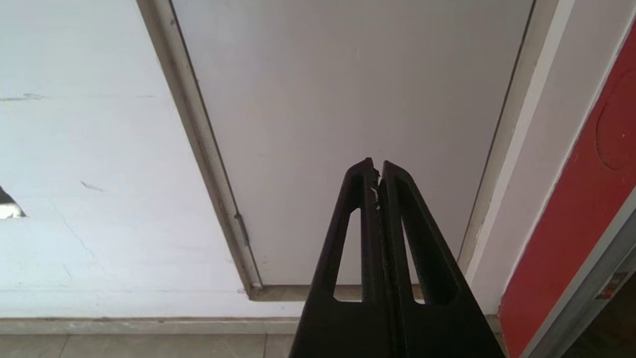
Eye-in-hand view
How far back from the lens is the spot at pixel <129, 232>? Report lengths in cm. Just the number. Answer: 95.1
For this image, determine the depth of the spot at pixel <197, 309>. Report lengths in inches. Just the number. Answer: 47.4
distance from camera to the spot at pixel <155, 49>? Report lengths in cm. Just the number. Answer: 63.3
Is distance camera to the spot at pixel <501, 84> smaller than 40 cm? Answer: No.
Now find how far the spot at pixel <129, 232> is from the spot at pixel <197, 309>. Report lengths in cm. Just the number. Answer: 36.5
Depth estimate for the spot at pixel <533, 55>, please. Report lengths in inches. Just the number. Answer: 25.2
